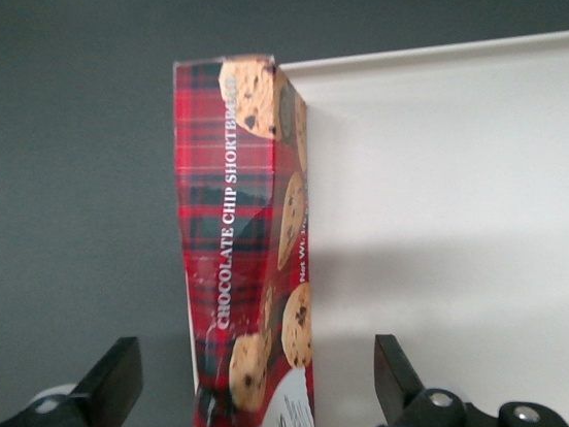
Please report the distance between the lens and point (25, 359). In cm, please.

20.5 centimetres

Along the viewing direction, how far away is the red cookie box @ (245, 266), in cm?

10.8 centimetres

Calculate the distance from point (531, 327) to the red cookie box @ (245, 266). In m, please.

0.144 metres

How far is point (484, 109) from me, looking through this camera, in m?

0.180 metres

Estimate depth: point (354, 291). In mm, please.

188 millimetres

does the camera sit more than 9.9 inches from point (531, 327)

no

